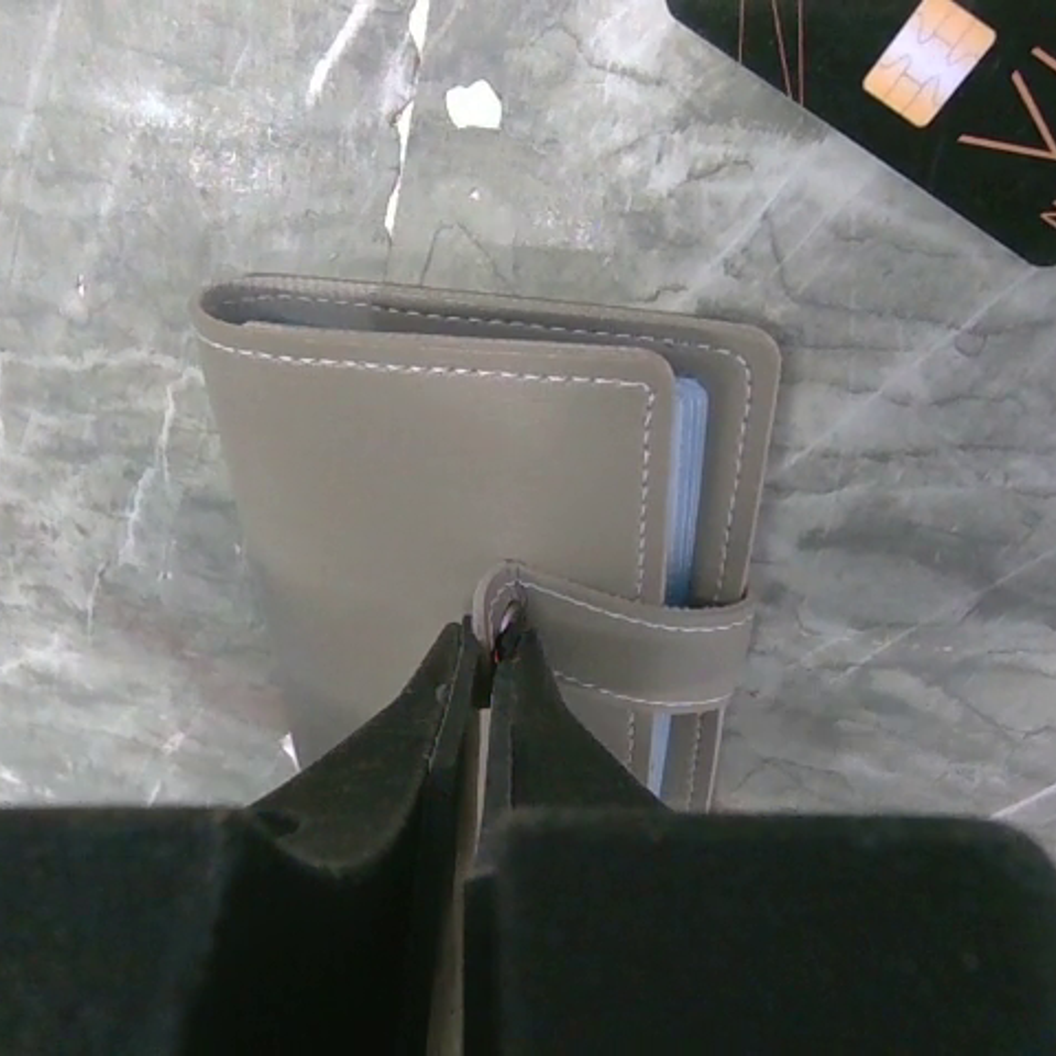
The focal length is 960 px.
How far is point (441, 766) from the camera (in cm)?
8.8
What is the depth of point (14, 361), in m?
0.17
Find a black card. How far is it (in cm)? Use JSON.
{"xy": [1028, 100], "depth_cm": 9.9}
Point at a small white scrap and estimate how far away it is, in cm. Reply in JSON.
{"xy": [476, 108], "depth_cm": 12.0}
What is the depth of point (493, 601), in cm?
14.3
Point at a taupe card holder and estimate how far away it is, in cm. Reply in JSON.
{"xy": [445, 423], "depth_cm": 13.2}
